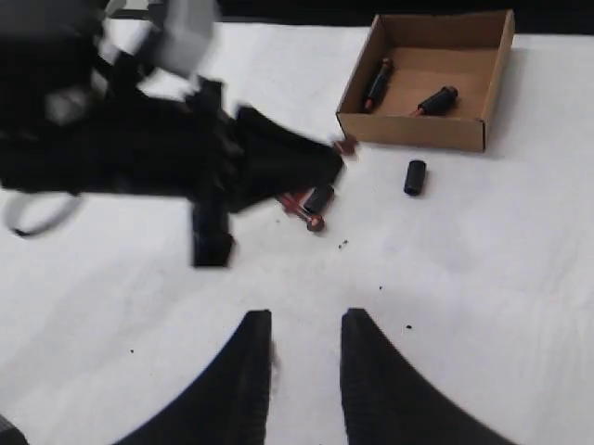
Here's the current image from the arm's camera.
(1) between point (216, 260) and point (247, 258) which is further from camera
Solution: point (247, 258)
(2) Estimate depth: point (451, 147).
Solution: approx. 18.9 in
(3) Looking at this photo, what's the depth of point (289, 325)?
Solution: approx. 17.4 in
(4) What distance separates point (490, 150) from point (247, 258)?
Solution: approx. 10.9 in
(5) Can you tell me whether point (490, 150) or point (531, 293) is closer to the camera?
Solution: point (531, 293)
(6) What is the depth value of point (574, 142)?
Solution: approx. 17.5 in
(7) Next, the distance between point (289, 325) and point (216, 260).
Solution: approx. 8.5 in
